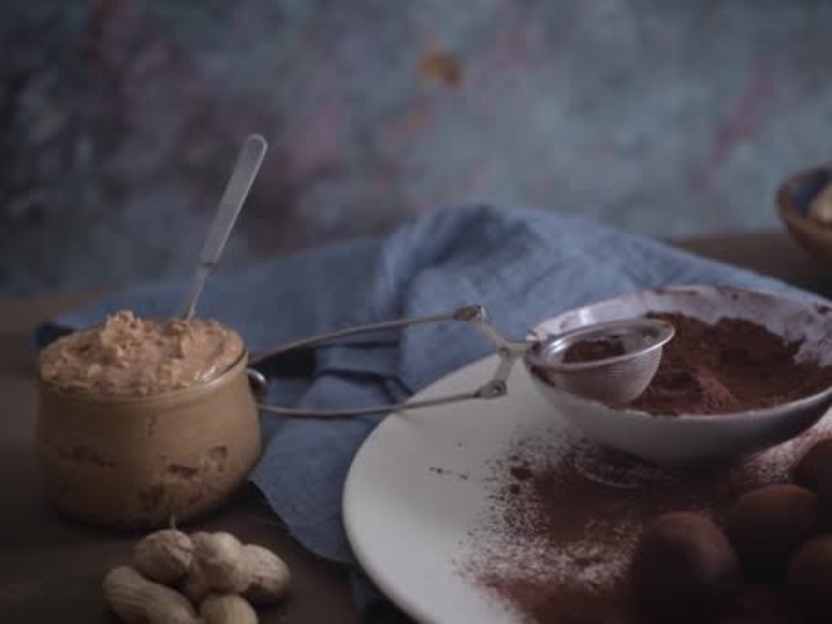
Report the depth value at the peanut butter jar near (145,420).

Maybe 664 millimetres.

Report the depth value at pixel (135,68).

Maybe 1169 millimetres.

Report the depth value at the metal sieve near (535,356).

Maybe 706 millimetres.

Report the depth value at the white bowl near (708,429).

Maybe 665 millimetres.

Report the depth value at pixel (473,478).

Maybe 701 millimetres.

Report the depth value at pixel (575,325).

Maybe 734 millimetres.

